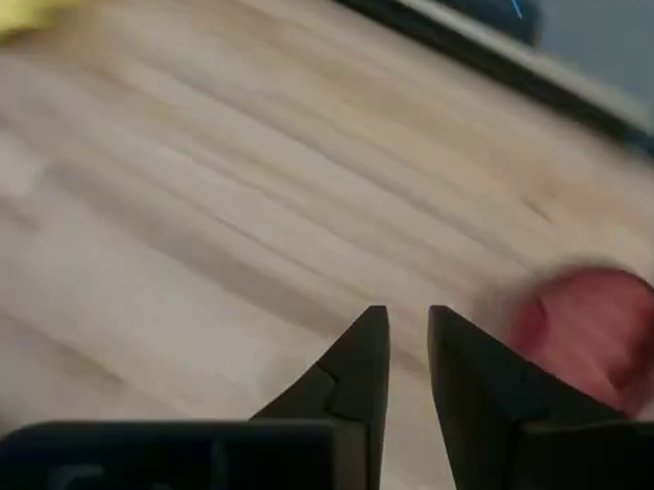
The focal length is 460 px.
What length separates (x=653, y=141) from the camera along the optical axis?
0.396 m

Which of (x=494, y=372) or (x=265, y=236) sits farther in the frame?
(x=265, y=236)

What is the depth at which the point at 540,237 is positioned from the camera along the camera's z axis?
0.398 metres

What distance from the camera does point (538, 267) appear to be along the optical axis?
0.395 meters

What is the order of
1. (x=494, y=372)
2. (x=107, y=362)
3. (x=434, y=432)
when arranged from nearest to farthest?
(x=494, y=372) → (x=434, y=432) → (x=107, y=362)

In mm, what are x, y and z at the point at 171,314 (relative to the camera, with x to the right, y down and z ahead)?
(-136, 62, 422)

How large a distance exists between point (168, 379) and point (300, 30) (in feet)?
1.127

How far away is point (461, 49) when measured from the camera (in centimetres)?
42.3

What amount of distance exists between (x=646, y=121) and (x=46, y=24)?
575 millimetres

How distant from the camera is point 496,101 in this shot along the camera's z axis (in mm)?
417

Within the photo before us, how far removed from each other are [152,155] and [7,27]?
17.0 cm

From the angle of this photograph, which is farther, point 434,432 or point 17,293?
point 17,293

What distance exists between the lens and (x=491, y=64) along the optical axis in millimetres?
421

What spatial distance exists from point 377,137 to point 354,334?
0.359 meters

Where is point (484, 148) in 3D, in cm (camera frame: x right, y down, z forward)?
(14.5, -8.9, 41.2)

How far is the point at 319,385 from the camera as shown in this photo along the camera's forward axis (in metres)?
0.067

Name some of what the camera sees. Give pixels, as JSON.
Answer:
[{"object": "tumbler", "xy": [594, 334]}]

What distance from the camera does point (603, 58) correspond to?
0.412m
